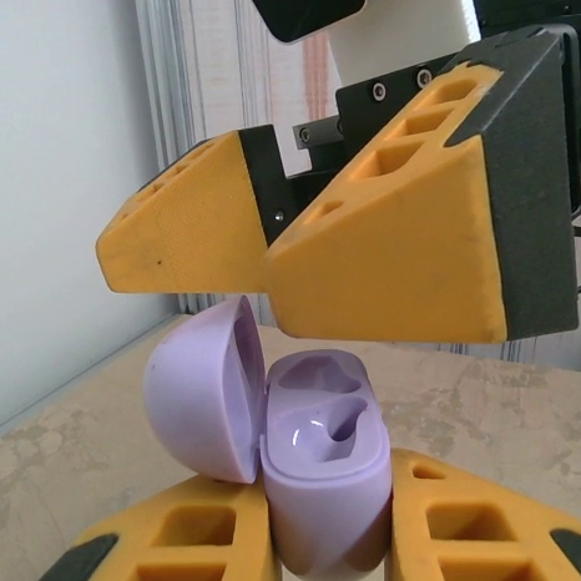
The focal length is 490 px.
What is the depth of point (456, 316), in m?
0.08
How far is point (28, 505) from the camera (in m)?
0.44
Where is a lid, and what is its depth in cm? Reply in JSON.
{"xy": [203, 373], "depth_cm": 6.9}
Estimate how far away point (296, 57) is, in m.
0.69
